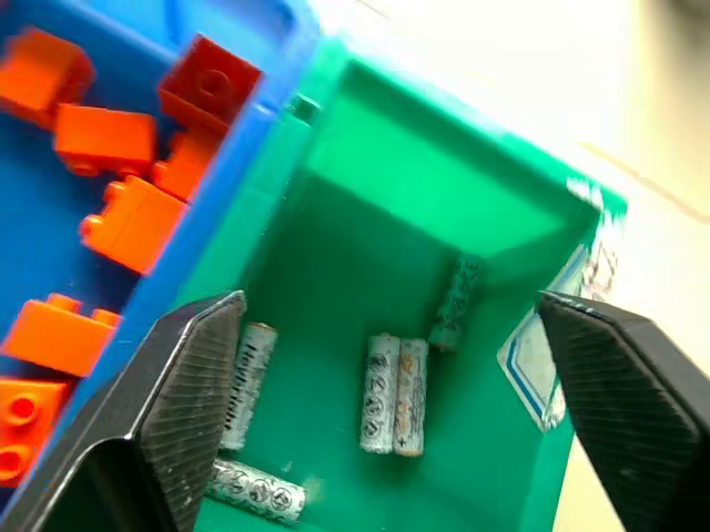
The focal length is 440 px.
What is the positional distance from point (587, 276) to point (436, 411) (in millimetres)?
87

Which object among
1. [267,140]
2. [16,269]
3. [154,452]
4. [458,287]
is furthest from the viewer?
[458,287]

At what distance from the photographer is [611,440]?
0.073 m

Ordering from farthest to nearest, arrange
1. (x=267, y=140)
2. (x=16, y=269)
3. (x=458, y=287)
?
(x=458, y=287) > (x=16, y=269) > (x=267, y=140)

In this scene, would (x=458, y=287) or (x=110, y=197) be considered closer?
(x=110, y=197)

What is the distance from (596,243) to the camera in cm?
14.7

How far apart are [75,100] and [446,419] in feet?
0.654

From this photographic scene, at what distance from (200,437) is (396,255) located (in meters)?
0.151

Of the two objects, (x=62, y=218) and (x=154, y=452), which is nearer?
(x=154, y=452)

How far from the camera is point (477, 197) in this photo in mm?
172

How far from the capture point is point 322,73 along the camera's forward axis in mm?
131

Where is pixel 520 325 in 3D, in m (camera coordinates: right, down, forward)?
(0.065, 0.023, 0.166)

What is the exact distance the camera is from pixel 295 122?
126mm

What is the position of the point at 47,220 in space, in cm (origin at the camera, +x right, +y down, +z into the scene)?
(-11.5, -1.7, 16.5)

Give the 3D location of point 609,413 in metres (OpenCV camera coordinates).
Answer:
(0.044, 0.025, 0.074)

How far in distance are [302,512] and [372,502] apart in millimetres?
32

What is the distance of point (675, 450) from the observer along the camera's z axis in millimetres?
61

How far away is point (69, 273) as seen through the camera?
0.162 metres

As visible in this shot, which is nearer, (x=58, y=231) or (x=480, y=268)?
(x=58, y=231)

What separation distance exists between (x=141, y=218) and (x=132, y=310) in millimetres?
57

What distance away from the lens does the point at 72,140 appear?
0.520ft

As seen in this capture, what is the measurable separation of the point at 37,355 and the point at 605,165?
303mm

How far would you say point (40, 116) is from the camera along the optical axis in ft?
0.533
